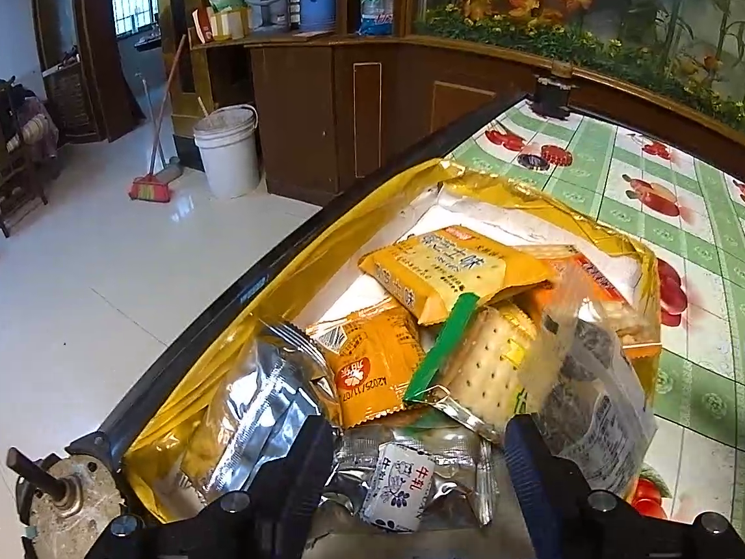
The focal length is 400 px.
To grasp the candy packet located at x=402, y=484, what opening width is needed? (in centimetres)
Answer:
Maybe 2.4 cm.
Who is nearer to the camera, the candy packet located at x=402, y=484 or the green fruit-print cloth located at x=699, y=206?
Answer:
The candy packet is closer to the camera.
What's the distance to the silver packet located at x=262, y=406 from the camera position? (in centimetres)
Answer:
It's 15.1 cm away.
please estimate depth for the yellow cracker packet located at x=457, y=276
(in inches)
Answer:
Its depth is about 7.9 in.
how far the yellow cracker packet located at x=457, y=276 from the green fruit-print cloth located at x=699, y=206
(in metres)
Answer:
Approximately 0.408 m.
